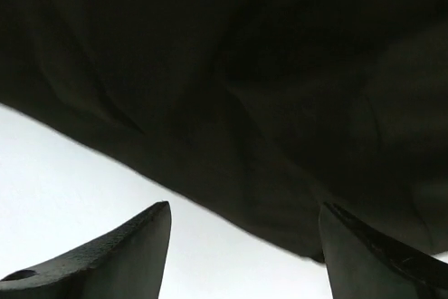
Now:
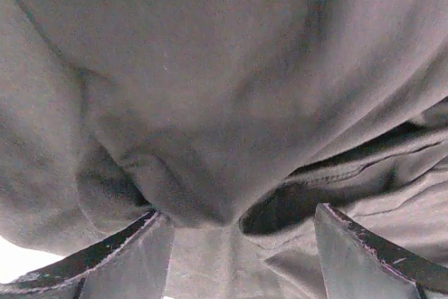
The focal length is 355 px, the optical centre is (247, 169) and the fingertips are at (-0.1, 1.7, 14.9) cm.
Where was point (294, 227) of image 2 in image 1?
[299, 81]
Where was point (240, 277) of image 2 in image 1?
[257, 172]
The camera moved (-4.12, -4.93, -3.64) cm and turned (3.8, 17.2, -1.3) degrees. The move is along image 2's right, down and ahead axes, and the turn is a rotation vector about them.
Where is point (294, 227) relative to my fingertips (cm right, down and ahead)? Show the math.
Same point in image 1: (299, 81)
Lens distortion: small
Without the rotation = (299, 81) rotated by (-3.8, -17.2, 1.3) degrees = (193, 106)
Disparity in y = 106 − 227 = -121 px
Pixels from centre = 106 − 169 = -63 px
Depth = (focal length × move down − pixels from centre × move ahead) / disparity = (355 × (-4.93) − (-63) × (-3.64)) / (-121) = (-1750.15 − 229.32) / (-121) = -1979.47 / (-121) = 16.4 cm
Right of the camera = (x − centre x) × depth / focal length = (294 − 247) × 16.4 / 355 = 2.2 cm
Down from the camera = (y − centre y) × depth / focal length = (227 − 169) × 16.4 / 355 = 2.7 cm
From the fingertips = (right, down, depth) − fingertips = (2.2, 2.7, 16.4) − (-0.1, 1.7, 14.9) = (2.3, 1.0, 1.5) cm
Would the fingertips close on that exact spot? maybe
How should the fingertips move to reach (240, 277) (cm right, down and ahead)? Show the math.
Same point in image 1: (257, 172)
Lens distortion: small
Without the rotation = (257, 172) rotated by (-3.8, -17.2, 1.3) degrees = (147, 195)
Disparity in x = 147 − 240 = -93 px
Pixels from centre = 147 − 247 = -100 px
Depth = (focal length × move right − pixels from centre × move ahead) / disparity = (355 × (-4.12) − (-100) × (-3.64)) / (-93) = (-1462.6 − 364) / (-93) = -1826.6 / (-93) = 19.6 cm
Right of the camera = (x − centre x) × depth / focal length = (240 − 247) × 19.6 / 355 = -0.4 cm
Down from the camera = (y − centre y) × depth / focal length = (277 − 169) × 19.6 / 355 = 6.0 cm
From the fingertips = (right, down, depth) − fingertips = (-0.4, 6.0, 19.6) − (-0.1, 1.7, 14.9) = (-0.3, 4.3, 4.7) cm
Would the fingertips close on that exact spot? no
